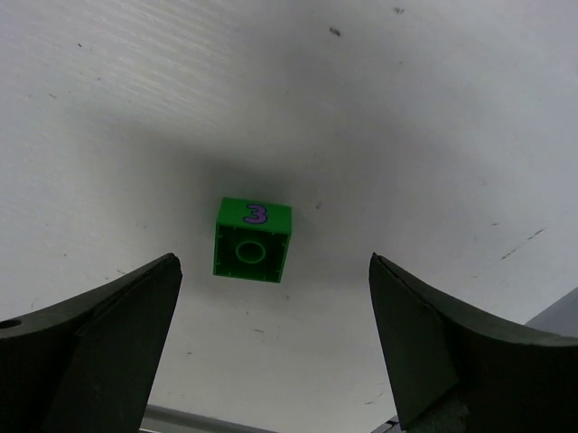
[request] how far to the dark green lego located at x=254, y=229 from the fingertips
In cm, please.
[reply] 1.6 cm
